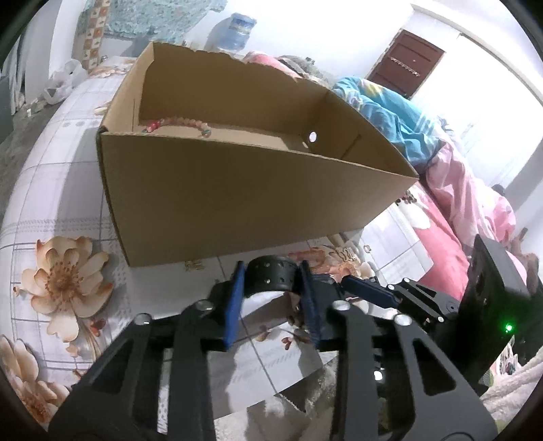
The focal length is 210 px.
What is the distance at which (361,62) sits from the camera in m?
2.159

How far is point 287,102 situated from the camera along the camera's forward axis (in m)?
0.307

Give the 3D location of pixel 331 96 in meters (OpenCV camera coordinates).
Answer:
(0.101, -0.207, 0.310)

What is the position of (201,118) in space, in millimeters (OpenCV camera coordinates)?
(-106, -144, 271)

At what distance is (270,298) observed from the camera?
0.540ft

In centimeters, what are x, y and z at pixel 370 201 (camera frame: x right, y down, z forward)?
(10.2, -1.5, 20.1)

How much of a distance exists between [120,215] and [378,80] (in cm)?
343.0

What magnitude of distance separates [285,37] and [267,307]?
8.025ft

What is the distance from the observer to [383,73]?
2217 millimetres

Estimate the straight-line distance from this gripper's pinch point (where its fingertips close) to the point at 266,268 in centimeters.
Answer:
1.8

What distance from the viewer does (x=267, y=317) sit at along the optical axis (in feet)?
0.503

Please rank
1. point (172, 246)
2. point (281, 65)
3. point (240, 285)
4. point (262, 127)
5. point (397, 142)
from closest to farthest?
point (240, 285) < point (172, 246) < point (262, 127) < point (397, 142) < point (281, 65)

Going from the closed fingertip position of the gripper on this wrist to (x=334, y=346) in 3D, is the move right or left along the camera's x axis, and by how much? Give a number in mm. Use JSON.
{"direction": "right", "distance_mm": 23}

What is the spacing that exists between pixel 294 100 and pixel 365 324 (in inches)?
13.20

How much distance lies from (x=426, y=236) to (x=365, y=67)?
10.244ft

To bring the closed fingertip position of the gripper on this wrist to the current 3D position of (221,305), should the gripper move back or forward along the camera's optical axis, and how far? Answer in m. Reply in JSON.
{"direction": "back", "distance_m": 0.049}

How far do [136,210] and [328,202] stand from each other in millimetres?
135

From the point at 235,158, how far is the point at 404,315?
0.097 meters

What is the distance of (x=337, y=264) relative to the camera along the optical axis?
223mm

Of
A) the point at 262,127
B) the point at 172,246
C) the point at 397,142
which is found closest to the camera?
the point at 172,246

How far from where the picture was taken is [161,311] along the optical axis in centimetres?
11.9

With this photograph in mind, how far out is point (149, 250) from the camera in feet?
0.387

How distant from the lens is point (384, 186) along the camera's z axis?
0.178m

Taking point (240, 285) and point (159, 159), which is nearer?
point (159, 159)

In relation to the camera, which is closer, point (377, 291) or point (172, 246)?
point (172, 246)

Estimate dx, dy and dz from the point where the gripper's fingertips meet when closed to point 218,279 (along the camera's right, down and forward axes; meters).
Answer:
(-0.043, 0.015, 0.025)

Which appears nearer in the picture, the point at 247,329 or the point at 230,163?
the point at 230,163
